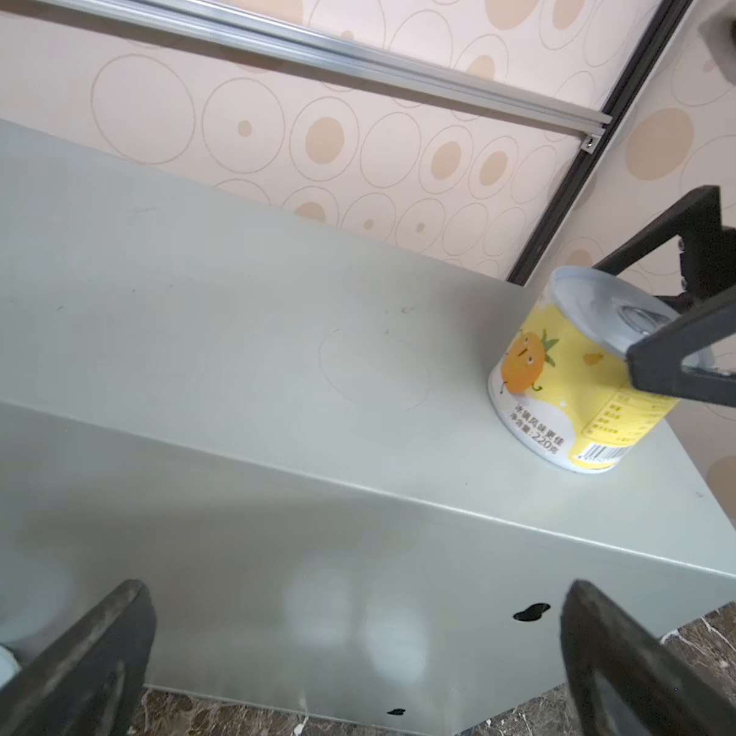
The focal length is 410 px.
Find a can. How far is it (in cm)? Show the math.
Location: (568, 402)
Opposite edges: (541, 456), (643, 291)
Apparent size = √((643 - 541)² + (456 - 291)²) = 194 px
True size ≈ 9.3 cm
Depth = focal length × true size / apparent size = 410 × 9.3 / 194 = 19.7 cm
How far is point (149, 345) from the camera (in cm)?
18.0
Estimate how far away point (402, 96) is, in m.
0.583
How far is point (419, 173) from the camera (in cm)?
68.1
